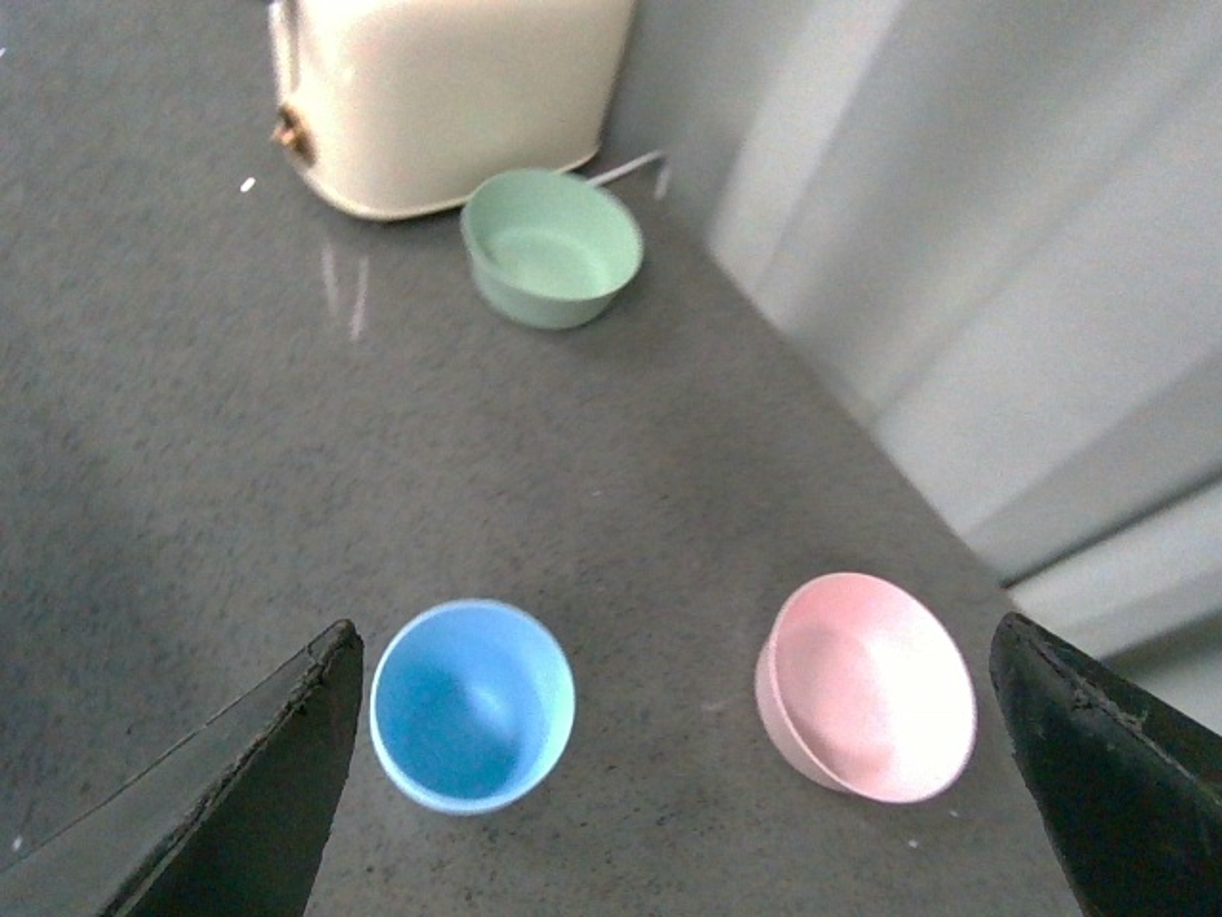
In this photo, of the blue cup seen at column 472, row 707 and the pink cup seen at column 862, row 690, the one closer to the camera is the blue cup.
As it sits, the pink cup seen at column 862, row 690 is 0.045 metres tall.
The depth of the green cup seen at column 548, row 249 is 0.561 metres.
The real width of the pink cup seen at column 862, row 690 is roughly 0.117 metres.
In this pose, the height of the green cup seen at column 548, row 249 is 0.040 metres.
